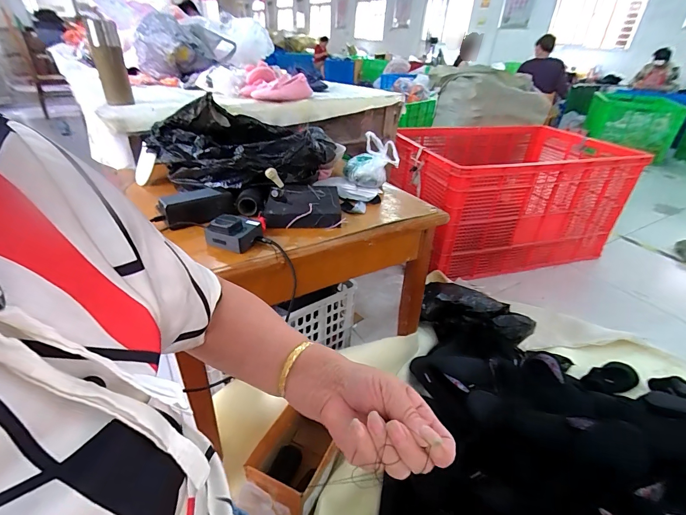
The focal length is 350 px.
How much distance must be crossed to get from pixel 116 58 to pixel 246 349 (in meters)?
1.024

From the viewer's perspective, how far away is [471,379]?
3.145 ft

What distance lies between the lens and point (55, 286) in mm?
186

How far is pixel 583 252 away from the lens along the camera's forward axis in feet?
5.421

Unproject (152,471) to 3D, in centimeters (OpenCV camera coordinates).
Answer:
(-11.4, 12.9, 21.0)

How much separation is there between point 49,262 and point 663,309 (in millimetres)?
2042

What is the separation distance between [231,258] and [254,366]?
27.1 cm

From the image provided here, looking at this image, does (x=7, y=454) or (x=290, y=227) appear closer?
(x=7, y=454)

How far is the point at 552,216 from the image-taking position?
4.908 feet

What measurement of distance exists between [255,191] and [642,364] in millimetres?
1354

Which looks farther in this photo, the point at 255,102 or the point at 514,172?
the point at 514,172

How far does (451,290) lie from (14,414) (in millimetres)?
1140

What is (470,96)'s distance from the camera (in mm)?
1897

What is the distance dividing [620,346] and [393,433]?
131.5 cm

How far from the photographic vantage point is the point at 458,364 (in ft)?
3.213

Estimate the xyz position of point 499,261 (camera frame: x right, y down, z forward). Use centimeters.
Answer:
(70.7, 1.9, 158.3)

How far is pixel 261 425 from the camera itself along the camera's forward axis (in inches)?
34.70

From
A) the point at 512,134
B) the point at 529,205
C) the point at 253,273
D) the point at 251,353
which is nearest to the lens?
the point at 251,353

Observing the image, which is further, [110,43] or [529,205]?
[529,205]

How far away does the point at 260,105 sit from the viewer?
3.687ft

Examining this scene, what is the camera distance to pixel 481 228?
1.439 metres

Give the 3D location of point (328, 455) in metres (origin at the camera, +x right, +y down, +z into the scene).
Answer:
(-0.030, 0.414, 0.732)

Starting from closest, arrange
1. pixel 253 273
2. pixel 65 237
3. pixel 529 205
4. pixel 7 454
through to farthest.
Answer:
1. pixel 7 454
2. pixel 65 237
3. pixel 253 273
4. pixel 529 205
